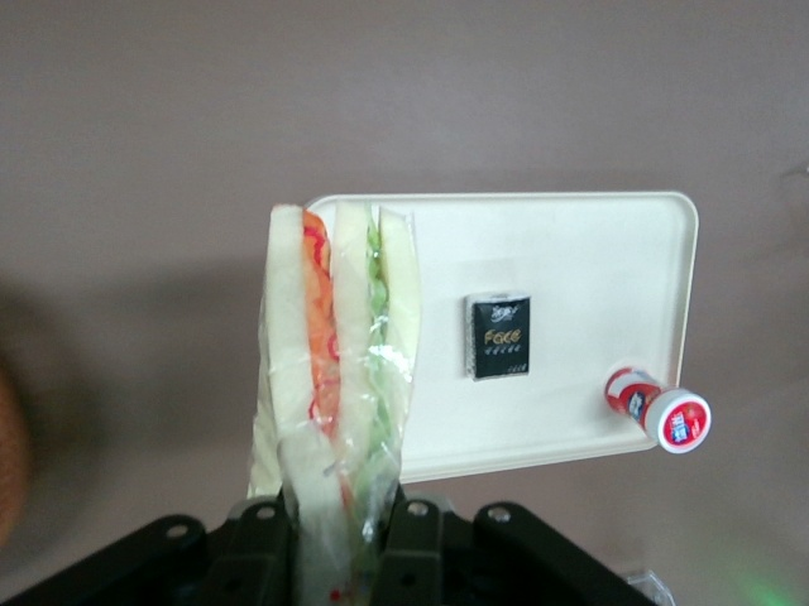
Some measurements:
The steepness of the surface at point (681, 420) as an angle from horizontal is 2 deg.
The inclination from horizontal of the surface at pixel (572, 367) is 0 deg.
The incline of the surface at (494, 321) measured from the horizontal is 8 deg.
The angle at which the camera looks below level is 73 deg.
